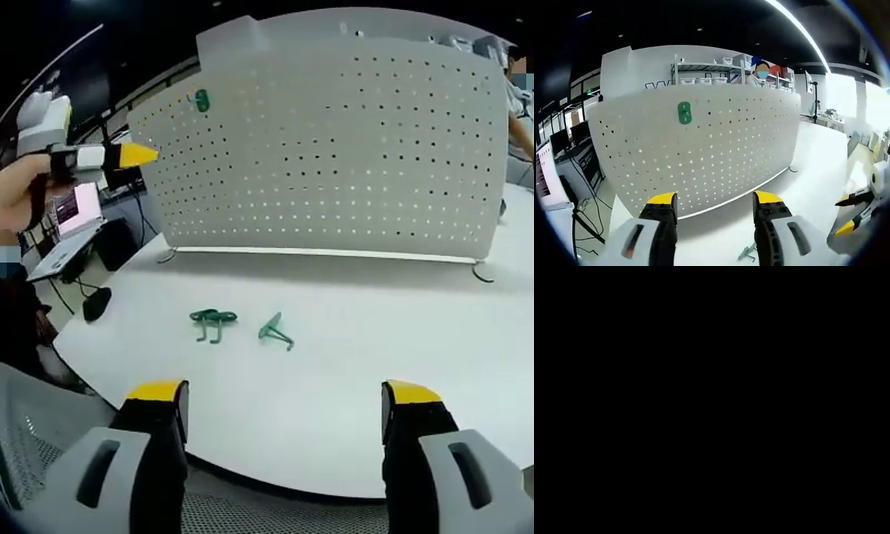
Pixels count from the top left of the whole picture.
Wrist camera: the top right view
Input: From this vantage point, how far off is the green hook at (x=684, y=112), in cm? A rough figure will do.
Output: Estimated at 22 cm.
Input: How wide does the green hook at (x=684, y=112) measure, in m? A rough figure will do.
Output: I'd say 0.03 m.
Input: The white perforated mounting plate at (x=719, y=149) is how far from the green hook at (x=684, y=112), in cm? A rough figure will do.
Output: Looks like 12 cm.
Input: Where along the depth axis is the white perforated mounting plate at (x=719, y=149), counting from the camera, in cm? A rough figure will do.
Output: I'd estimate 28 cm.
